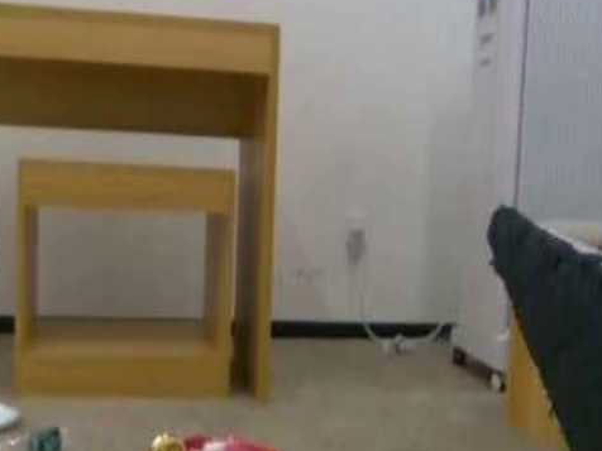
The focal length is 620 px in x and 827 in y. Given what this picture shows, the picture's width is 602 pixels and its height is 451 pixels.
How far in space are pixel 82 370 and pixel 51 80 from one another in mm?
658

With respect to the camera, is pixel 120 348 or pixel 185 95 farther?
pixel 185 95

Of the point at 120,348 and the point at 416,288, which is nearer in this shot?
the point at 120,348

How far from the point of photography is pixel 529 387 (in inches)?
65.51

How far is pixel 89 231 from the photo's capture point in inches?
81.68

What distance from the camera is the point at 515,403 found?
1.711 metres

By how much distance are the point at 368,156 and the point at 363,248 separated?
0.864ft

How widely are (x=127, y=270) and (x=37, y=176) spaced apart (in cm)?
67.5

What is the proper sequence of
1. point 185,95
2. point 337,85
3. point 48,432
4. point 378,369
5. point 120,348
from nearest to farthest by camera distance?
point 48,432 < point 120,348 < point 185,95 < point 378,369 < point 337,85

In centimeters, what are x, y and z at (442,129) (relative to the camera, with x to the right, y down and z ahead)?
(52.1, -27.8, 248.3)

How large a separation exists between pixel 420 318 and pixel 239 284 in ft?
3.071

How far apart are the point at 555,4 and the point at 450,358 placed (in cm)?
93.5

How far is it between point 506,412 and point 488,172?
1.838 feet

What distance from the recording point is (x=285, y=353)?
2.125m

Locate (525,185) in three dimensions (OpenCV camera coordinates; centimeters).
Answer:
(63.6, -8.9, 192.3)

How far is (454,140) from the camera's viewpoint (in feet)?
8.209

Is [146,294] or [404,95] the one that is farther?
[404,95]

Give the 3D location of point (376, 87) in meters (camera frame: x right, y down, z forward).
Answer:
(0.265, -0.391, 2.394)

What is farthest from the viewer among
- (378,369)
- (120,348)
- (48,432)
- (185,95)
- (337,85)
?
(337,85)

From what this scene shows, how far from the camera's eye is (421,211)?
2469 millimetres

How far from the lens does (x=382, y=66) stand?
2398mm

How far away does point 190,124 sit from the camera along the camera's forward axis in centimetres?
188.9

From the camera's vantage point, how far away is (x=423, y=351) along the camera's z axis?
2.321m
